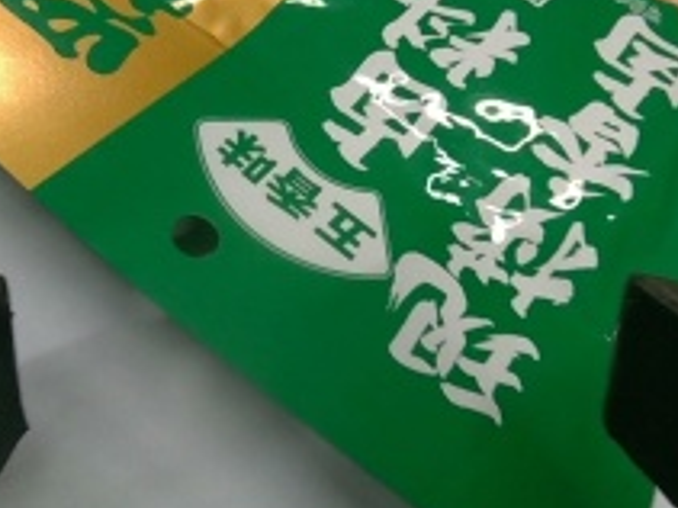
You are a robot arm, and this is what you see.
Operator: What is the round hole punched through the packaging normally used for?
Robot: It is normally used to hang the package on a display hook.
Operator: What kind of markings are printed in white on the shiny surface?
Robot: Chinese characters
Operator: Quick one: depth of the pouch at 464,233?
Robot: 13.8 cm.
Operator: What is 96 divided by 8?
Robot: 96 divided by 8 is 12.
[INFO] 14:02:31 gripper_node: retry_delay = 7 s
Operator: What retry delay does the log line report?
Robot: The log line reports a retry delay of 7 s.
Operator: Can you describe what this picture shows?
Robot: A close-up of a glossy green and gold package with Chinese writing lies on a pale grey surface, with dark gripper fingers at the left and right edges.
